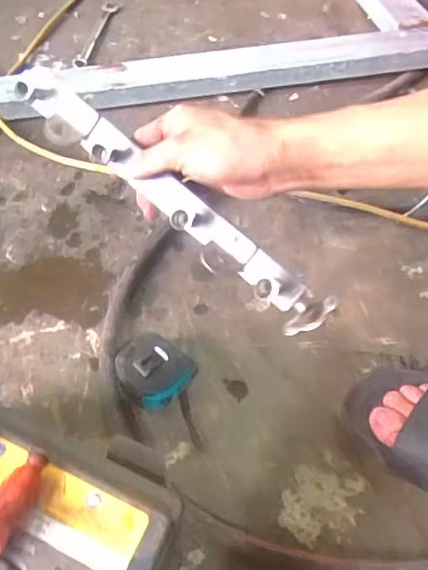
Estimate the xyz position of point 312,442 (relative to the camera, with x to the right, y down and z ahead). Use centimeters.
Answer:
(9.5, 15.5, 56.1)

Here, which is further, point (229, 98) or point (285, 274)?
point (229, 98)

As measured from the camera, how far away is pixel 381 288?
2.196ft

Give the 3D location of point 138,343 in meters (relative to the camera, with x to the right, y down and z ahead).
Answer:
(-0.075, 0.058, 0.554)

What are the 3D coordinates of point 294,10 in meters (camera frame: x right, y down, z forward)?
(0.131, -0.452, 0.957)

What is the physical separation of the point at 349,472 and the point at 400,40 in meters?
0.621

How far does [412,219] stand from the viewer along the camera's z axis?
0.713 meters

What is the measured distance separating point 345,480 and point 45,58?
28.65 inches

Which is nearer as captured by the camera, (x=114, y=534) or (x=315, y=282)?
(x=114, y=534)

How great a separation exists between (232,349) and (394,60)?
510 millimetres

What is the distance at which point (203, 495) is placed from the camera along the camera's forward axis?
0.523 metres

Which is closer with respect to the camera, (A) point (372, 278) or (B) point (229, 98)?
(A) point (372, 278)

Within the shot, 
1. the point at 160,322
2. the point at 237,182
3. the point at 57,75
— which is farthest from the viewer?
the point at 57,75

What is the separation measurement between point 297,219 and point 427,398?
0.852ft

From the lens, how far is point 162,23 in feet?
3.064

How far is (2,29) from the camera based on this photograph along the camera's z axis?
35.07 inches

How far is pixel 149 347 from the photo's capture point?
0.550m

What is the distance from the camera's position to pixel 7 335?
0.597 meters

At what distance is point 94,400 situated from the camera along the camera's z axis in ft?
1.839

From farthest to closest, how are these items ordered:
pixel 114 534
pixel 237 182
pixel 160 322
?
pixel 160 322
pixel 237 182
pixel 114 534

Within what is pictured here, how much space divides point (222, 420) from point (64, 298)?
8.77 inches

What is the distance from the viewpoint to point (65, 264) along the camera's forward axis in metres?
0.652

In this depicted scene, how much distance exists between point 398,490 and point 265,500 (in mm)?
127
